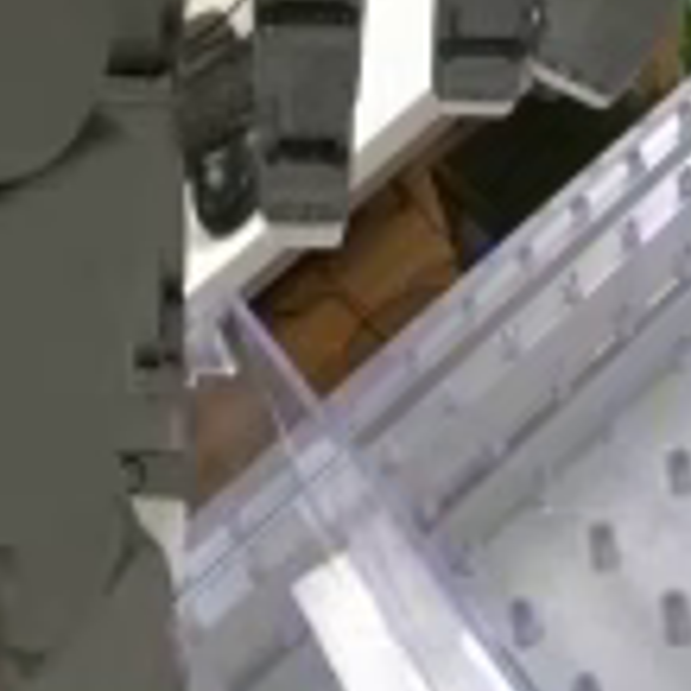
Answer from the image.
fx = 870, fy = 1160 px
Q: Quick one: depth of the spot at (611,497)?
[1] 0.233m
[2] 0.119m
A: 1
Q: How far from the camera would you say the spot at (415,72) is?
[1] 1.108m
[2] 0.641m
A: 2
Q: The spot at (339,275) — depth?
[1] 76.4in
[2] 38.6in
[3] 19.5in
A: 1
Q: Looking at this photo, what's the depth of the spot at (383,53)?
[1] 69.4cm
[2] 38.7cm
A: 1
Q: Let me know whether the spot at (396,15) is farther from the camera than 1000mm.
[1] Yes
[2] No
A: 2
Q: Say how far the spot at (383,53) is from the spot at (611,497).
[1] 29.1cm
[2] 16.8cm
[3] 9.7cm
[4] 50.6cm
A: 4
